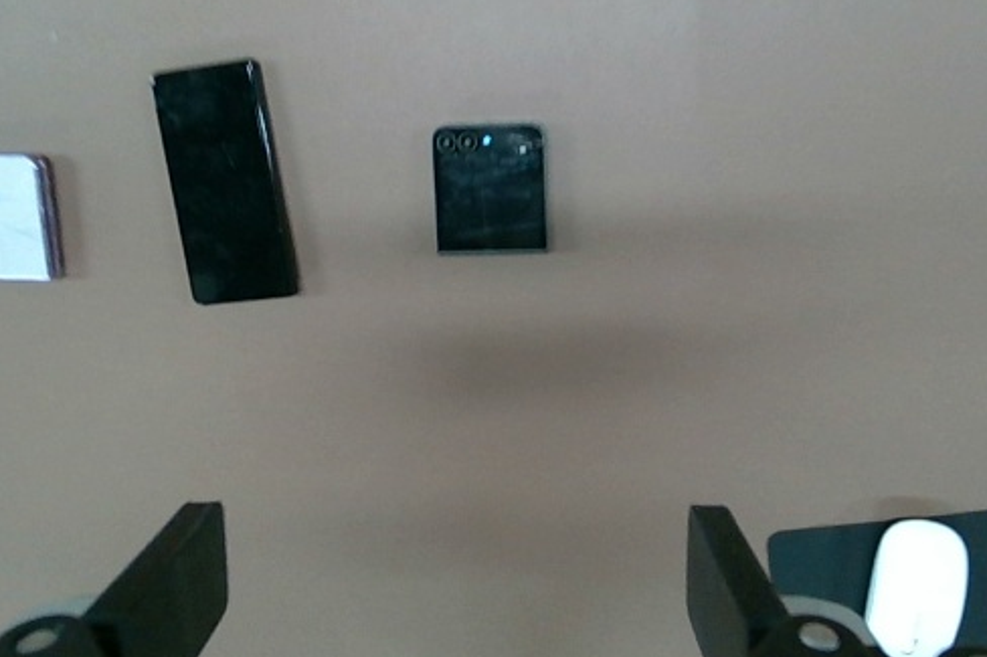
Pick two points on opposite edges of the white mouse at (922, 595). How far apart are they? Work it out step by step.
Real size: about 6.0 cm
Edge pixels: (869, 586), (963, 602)
Size in pixels = sqrt((963 - 869)^2 + (602 - 586)^2) = 95 px
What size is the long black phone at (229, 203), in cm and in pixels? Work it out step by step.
Real size: about 15.4 cm
Edge pixels: (204, 66), (247, 297)
Size in pixels = sqrt((247 - 204)^2 + (297 - 66)^2) = 235 px
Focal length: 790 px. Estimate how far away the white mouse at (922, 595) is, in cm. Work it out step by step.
Depth = focal length * real size / size in pixels = 790 * 6.0 / 95 = 49.9 cm
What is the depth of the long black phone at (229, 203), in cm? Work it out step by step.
Depth = focal length * real size / size in pixels = 790 * 15.4 / 235 = 51.8 cm
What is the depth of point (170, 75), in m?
0.504
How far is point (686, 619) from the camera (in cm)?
55.6
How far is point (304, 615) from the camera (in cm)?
58.4
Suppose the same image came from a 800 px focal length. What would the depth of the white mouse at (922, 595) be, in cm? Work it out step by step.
Depth = focal length * real size / size in pixels = 800 * 6.0 / 95 = 50.5 cm
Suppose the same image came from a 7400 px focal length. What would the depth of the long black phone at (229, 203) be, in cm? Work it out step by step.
Depth = focal length * real size / size in pixels = 7400 * 15.4 / 235 = 484.9 cm
